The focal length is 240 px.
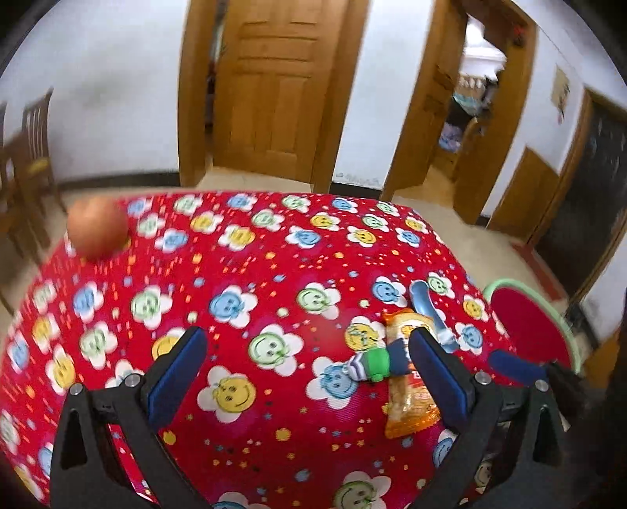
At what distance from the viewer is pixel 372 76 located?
100.9 cm

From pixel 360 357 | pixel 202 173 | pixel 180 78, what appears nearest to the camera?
pixel 360 357

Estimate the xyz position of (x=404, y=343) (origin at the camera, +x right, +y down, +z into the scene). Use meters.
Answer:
(0.067, 0.060, 0.155)

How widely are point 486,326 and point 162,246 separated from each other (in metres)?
0.358

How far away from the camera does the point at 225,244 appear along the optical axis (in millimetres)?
235

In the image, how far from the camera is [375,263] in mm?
255

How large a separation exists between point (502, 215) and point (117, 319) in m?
2.489

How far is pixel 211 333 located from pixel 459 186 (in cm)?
235.9

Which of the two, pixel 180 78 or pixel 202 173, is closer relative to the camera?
pixel 180 78

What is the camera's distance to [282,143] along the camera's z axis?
150.9 centimetres

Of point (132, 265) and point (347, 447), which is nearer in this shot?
point (347, 447)

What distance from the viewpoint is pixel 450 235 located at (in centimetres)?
153.9

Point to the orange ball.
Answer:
(98, 229)

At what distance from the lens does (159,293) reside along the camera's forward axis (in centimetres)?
17.6

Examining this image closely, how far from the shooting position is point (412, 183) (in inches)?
80.63

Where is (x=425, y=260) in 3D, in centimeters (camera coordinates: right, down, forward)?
(14.3, 0.2, 27.6)

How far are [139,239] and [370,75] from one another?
1.366 meters

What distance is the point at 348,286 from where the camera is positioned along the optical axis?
22.1 centimetres
